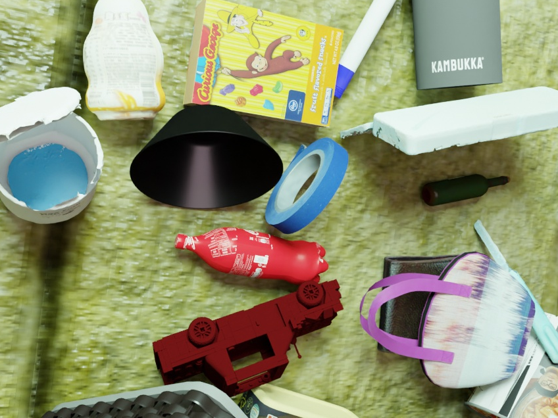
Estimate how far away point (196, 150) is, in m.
0.482
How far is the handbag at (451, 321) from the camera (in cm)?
59.0
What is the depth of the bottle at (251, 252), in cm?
54.9
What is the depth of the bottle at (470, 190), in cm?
64.2
